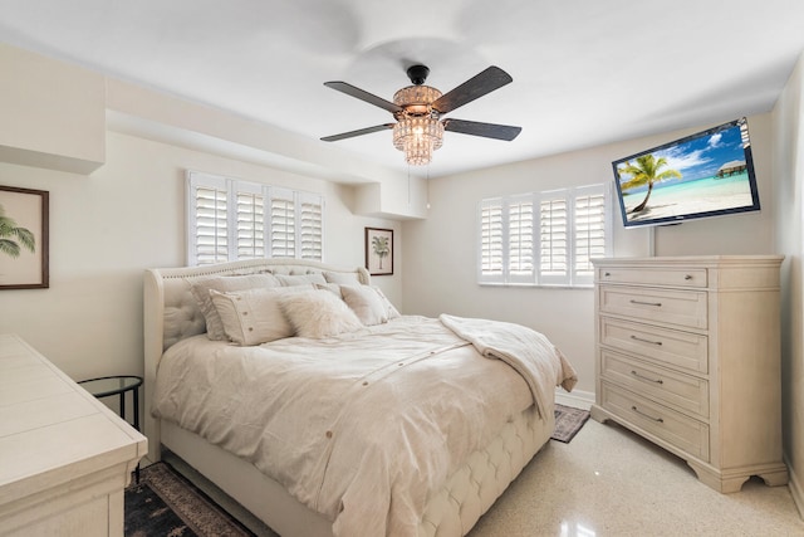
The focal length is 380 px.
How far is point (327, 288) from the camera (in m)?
3.262
